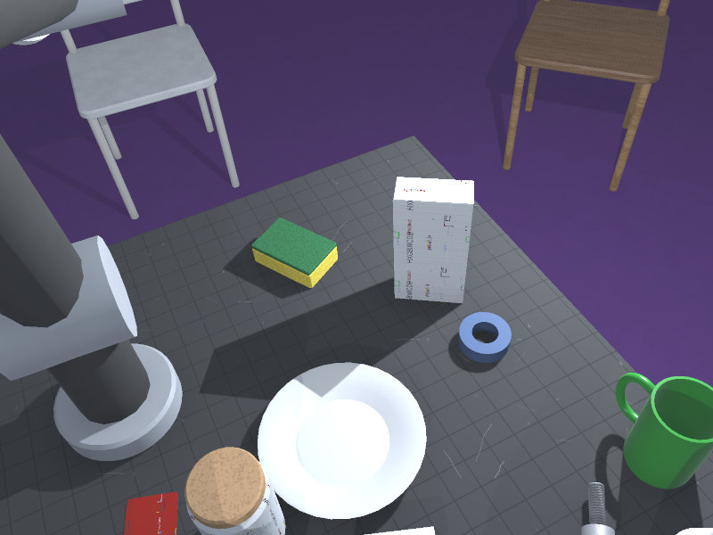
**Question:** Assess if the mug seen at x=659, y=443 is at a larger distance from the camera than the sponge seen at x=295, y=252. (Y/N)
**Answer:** N.

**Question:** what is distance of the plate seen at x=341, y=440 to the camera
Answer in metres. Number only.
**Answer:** 0.712

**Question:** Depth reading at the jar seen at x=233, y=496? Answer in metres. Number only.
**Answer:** 0.554

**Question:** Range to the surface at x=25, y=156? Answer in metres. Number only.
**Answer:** 2.594

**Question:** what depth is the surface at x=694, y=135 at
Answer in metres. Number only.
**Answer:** 2.440

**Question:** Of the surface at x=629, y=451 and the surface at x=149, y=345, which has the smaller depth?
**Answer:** surface at x=629, y=451

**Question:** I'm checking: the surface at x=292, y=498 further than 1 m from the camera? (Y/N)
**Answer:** N.

